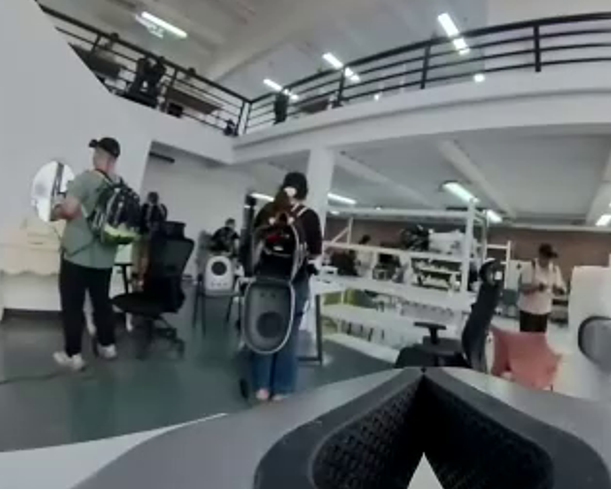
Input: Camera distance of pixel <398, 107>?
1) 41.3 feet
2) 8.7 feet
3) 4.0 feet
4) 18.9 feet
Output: 2
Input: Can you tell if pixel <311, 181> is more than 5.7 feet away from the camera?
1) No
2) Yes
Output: 2
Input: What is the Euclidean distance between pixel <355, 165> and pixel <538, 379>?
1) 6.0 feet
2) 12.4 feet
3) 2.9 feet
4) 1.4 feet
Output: 2
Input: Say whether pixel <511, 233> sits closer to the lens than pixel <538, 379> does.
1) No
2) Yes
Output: 1
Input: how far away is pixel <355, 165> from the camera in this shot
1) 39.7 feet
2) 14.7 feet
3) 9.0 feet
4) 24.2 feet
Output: 2
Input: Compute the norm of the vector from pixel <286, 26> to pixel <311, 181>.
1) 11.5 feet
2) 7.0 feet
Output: 1
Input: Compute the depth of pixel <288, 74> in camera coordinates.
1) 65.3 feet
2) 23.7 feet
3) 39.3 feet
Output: 2
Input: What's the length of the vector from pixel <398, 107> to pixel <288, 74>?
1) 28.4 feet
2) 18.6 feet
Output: 2
